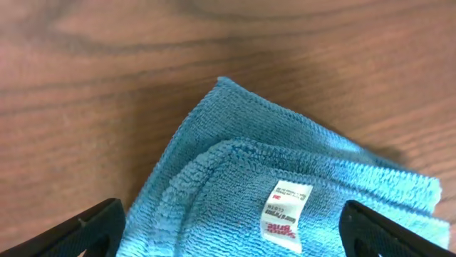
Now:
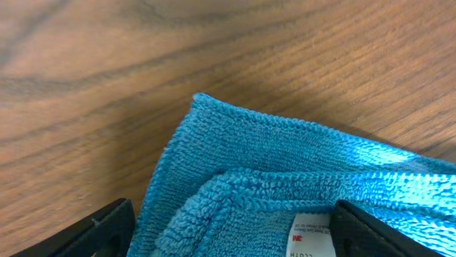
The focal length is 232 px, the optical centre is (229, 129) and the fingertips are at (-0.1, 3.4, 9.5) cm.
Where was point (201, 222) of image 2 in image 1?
[207, 171]
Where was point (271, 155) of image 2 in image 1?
[266, 133]
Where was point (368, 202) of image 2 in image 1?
[333, 181]
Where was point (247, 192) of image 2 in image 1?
[244, 154]
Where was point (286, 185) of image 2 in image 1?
[274, 155]
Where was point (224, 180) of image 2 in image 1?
[229, 144]
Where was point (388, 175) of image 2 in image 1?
[351, 164]
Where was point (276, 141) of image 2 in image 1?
[272, 123]
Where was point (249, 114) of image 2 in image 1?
[257, 98]
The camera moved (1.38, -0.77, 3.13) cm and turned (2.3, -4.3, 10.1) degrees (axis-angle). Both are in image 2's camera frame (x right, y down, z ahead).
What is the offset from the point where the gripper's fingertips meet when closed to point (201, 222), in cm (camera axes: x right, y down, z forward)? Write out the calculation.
Match in image 1: (207, 171)
Lens distortion: small
With the camera's turn undone = (207, 171) rotated by (-2.3, 4.3, -10.1) degrees = (233, 182)
Parallax in y = 182 - 222 = -40 px
Pixels from centre = 182 - 129 = 53 px
Depth = (focal length * move down - pixels from centre * move ahead) / parallax = (232 * (-0.77) - 53 * 3.13) / (-40) = (-178.64 - 165.89) / (-40) = -344.53 / (-40) = 8.6 cm
Right of the camera = (x - centre x) * depth / focal length = (201 - 229) * 8.6 / 232 = -1.0 cm
Down from the camera = (y - centre y) * depth / focal length = (222 - 129) * 8.6 / 232 = 3.4 cm
From the fingertips = (right, down, depth) - fingertips = (-1.0, 3.4, 8.6) - (-0.1, 3.4, 9.5) = (-0.9, 0.0, -0.9) cm
Between the fingers? yes
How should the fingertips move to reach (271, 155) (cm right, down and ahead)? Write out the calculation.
Match in image 1: (266, 133)
Lens distortion: small
With the camera's turn undone = (266, 133) rotated by (-2.3, 4.3, -10.1) degrees = (285, 134)
Parallax in y = 134 - 155 = -21 px
Pixels from centre = 134 - 129 = 5 px
Depth = (focal length * move down - pixels from centre * move ahead) / parallax = (232 * (-0.77) - 5 * 3.13) / (-21) = (-178.64 - 15.65) / (-21) = -194.29 / (-21) = 9.3 cm
Right of the camera = (x - centre x) * depth / focal length = (271 - 229) * 9.3 / 232 = 1.7 cm
Down from the camera = (y - centre y) * depth / focal length = (155 - 129) * 9.3 / 232 = 1.0 cm
From the fingertips = (right, down, depth) - fingertips = (1.7, 1.0, 9.3) - (-0.1, 3.4, 9.5) = (1.8, -2.4, -0.2) cm
Between the fingers? no
